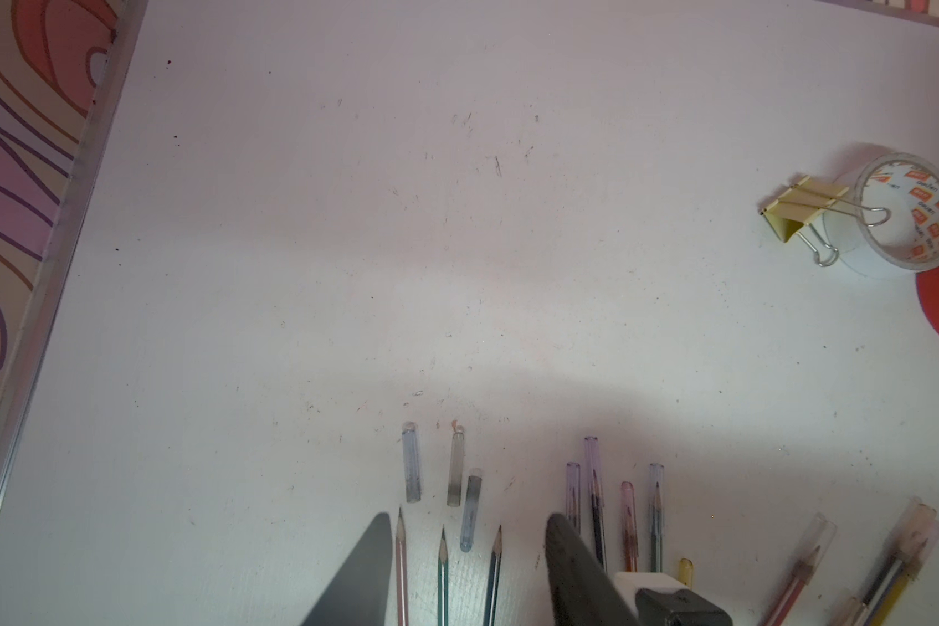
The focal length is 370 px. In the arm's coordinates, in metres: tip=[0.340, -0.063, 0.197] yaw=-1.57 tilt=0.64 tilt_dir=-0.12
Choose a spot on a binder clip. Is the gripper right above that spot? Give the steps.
Binder clip: pixel (811, 197)
Going straight down, the gripper lands at: (447, 443)
Gap right in the picture ≈ 0.294 m
Gap up in the picture ≈ 0.180 m
Picture right, in the arm's axes = (cos(yaw), sin(yaw)) = (cos(-1.57), sin(-1.57)) = (0.001, -1.000)
Picture up, in the arm's axes = (-sin(yaw), cos(yaw)) = (1.000, 0.001)
Move = gap right · picture right + gap up · picture up = 0.294 · (0.001, -1.000) + 0.180 · (1.000, 0.001) = (0.180, -0.294) m
New position = tip + move = (0.340, -0.063) + (0.180, -0.294) = (0.520, -0.357) m
Length of the move = √(0.180² + (-0.294)²) = 0.345 m
Lined up (within 0.02 m)? 0.345 ≥ 0.02, so no
